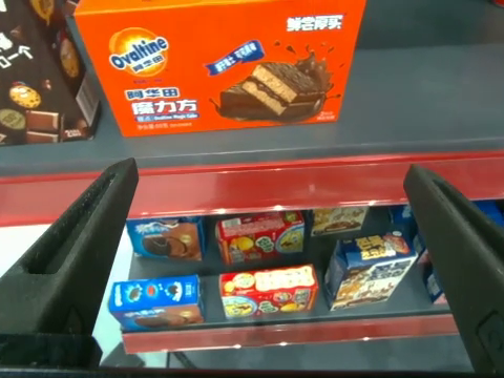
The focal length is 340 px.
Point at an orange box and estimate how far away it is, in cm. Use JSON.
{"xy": [275, 290], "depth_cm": 49.7}
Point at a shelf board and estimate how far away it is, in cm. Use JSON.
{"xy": [464, 88], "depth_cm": 28.0}
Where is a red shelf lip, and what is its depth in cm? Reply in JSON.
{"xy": [352, 180], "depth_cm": 24.5}
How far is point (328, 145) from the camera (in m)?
0.242
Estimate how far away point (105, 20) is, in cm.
19.2
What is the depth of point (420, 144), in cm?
24.1
